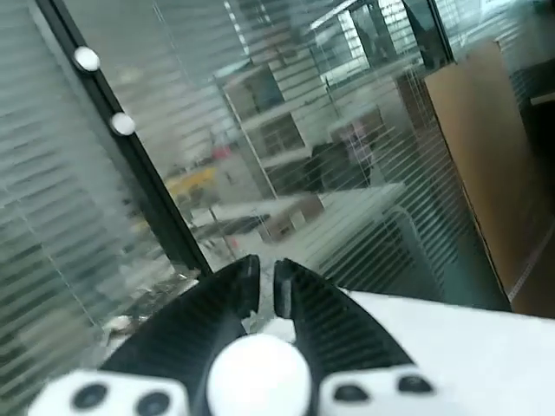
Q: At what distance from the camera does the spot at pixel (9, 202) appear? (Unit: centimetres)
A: 59.6 centimetres.
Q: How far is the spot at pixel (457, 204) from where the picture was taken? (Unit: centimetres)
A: 126.3 centimetres.
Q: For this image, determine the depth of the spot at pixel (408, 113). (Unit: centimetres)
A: 112.7 centimetres.
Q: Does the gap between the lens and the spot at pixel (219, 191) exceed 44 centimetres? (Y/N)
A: Y.
